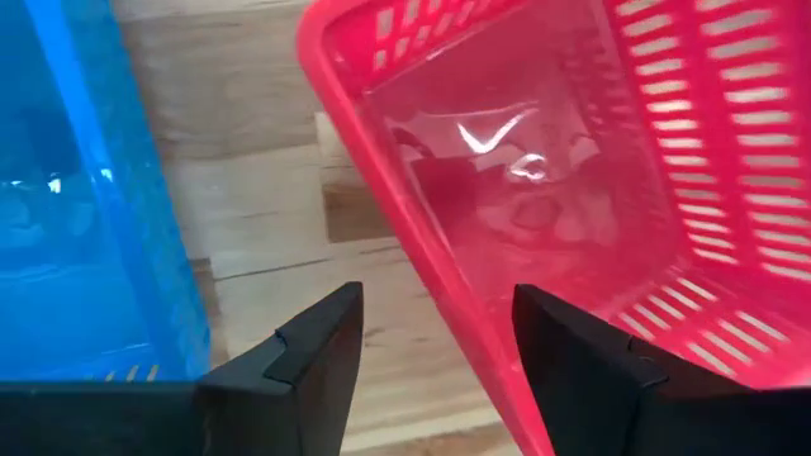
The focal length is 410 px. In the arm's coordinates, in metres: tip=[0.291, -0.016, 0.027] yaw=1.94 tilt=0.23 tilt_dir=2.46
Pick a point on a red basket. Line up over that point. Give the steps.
Red basket: at (573, 132)
Going straight down, the gripper lands at: (406, 248)
Error right in the picture ≈ 0.063 m
Error up in the picture ≈ 0.044 m
Picture right, in the arm's axes = (cos(yaw), sin(yaw)) = (cos(1.94), sin(1.94)) = (-0.361, 0.933)
Picture up, in the arm's axes = (-sin(yaw), cos(yaw)) = (-0.933, -0.361)
Move = error right × picture right + error up × picture up = 0.063 × (-0.361, 0.933) + 0.044 × (-0.933, -0.361) = (-0.064, 0.043) m
Target = tip + move = (0.291, -0.016) + (-0.064, 0.043) = (0.227, 0.027) m
Distance to move = √((-0.064)² + 0.043²) = 0.077 m
Lined up before moving (within 0.02 m)? 0.077 ≥ 0.02, so no
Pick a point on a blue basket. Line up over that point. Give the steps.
Blue basket: at (103, 312)
Going straight down, the gripper lands at: (406, 248)
Error right in the picture ≈ -0.109 m
Error up in the picture ≈ -0.017 m
Picture right, in the arm's axes = (cos(yaw), sin(yaw)) = (cos(1.94), sin(1.94)) = (-0.361, 0.933)
Picture up, in the arm's axes = (-sin(yaw), cos(yaw)) = (-0.933, -0.361)
Move = error right × picture right + error up × picture up = -0.109 × (-0.361, 0.933) + (-0.017) × (-0.933, -0.361) = (0.055, -0.096) m
Target = tip + move = (0.291, -0.016) + (0.055, -0.096) = (0.346, -0.112) m
Distance to move = √(0.055² + (-0.096)²) = 0.111 m
Lined up before moving (within 0.02 m)? 0.111 ≥ 0.02, so no
